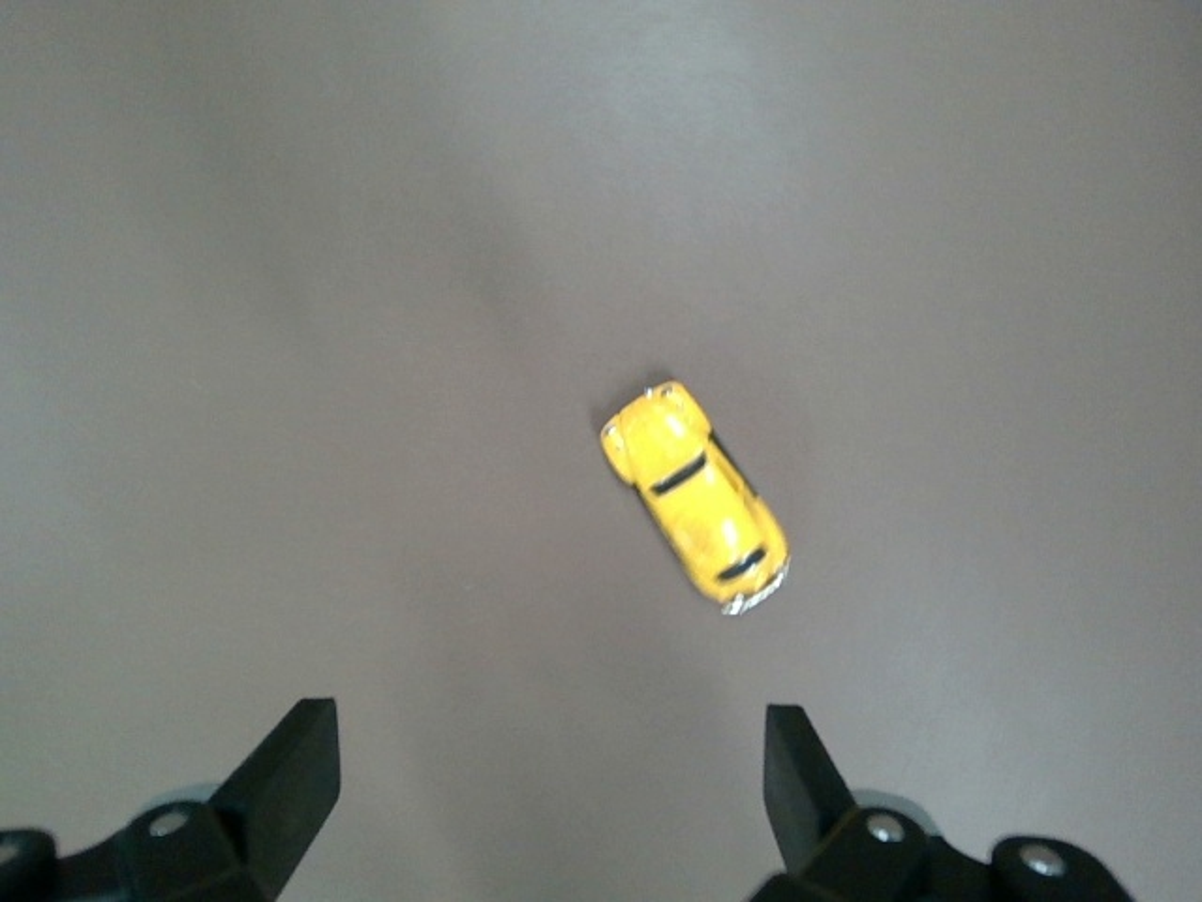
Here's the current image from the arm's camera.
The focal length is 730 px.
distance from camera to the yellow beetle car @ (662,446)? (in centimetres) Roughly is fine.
~31cm
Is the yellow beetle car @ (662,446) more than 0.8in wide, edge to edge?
yes
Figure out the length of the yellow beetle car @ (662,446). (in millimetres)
~108mm
